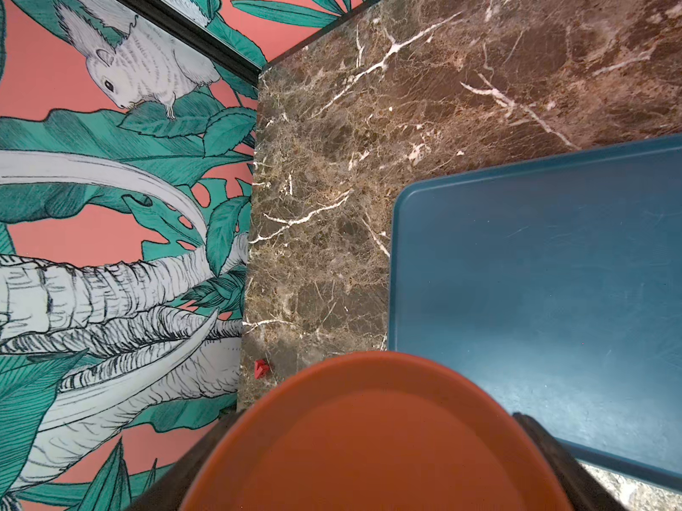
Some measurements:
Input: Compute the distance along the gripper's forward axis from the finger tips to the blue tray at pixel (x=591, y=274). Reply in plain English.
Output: The blue tray at pixel (x=591, y=274): 0.177 m.
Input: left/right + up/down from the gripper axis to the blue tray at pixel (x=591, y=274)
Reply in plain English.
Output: It's 0.202 m to the right and 0.042 m down in the gripper's frame.
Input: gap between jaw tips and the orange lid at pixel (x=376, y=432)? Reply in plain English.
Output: The gap is 0.008 m.
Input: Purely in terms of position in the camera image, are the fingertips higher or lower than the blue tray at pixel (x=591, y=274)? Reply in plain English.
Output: The fingertips are lower in the camera image.
